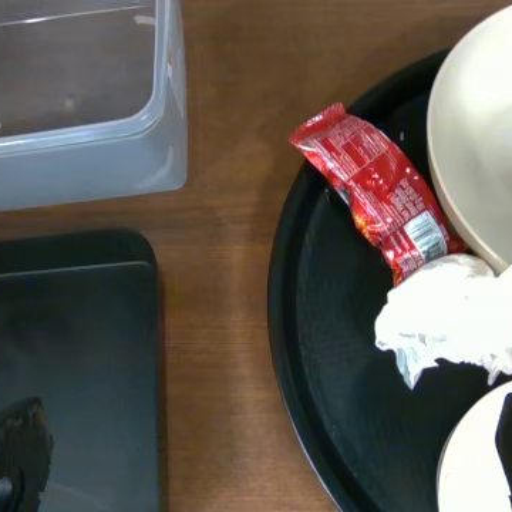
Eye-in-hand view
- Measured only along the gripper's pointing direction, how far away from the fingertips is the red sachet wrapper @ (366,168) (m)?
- Close to 0.198 m.
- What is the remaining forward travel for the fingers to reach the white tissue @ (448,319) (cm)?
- Approx. 13.6 cm.
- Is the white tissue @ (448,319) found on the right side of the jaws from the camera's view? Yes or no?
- yes
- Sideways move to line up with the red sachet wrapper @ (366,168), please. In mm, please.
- For the red sachet wrapper @ (366,168): 53 mm right.
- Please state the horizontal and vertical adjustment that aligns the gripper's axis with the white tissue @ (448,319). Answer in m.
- To line the gripper up with the white tissue @ (448,319) in its own frame, it should move 0.092 m right and 0.067 m down.
